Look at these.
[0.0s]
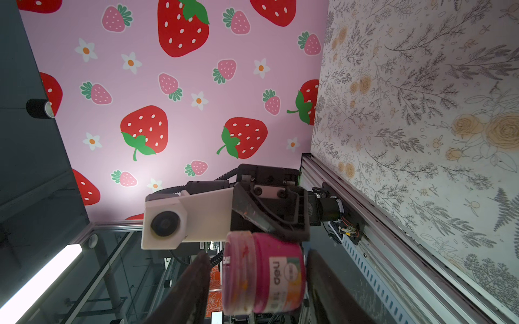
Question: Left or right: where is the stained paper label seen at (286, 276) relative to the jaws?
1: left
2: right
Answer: 2

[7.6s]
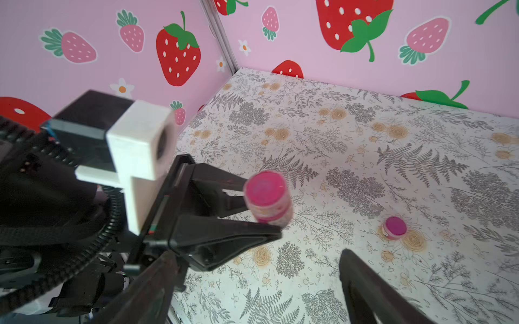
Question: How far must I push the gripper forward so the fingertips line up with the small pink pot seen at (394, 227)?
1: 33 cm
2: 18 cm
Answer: 2

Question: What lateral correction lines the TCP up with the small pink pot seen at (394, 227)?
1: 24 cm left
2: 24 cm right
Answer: 2

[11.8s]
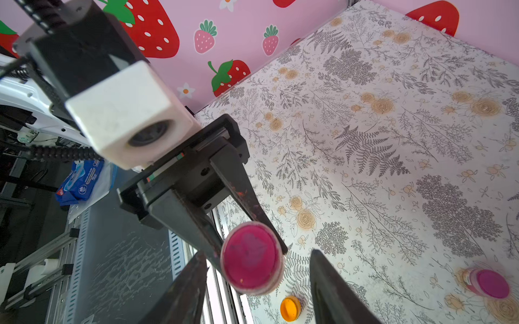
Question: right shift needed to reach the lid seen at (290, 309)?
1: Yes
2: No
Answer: 1

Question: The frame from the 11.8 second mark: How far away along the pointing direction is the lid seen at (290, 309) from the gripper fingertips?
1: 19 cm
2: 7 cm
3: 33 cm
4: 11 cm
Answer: 4

